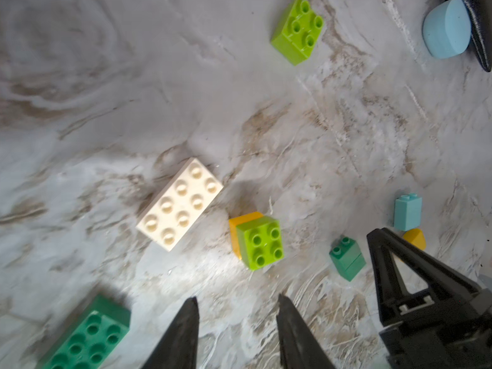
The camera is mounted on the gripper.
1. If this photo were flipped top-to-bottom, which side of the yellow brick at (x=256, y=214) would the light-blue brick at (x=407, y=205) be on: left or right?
right
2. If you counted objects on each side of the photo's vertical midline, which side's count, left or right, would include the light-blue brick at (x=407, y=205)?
right
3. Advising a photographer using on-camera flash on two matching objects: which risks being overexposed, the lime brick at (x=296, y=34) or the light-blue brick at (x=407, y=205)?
the lime brick
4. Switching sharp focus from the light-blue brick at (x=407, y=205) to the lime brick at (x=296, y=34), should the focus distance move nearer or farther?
nearer
